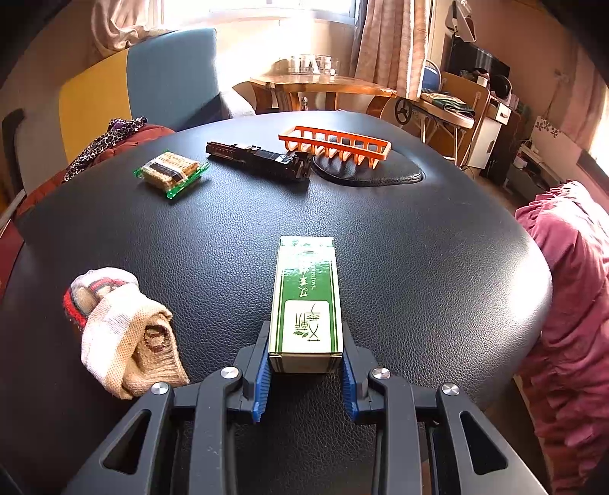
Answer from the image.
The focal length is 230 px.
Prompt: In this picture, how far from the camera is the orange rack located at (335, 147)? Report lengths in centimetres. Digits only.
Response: 24.7

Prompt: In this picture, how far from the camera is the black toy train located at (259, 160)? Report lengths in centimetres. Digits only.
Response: 23.5

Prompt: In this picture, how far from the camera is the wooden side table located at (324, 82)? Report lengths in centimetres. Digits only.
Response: 66.7

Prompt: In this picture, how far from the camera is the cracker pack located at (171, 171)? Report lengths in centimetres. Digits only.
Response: 22.1

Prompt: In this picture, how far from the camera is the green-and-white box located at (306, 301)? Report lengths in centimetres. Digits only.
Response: 10.7

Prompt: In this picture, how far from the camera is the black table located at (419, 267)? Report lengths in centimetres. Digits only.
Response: 17.1

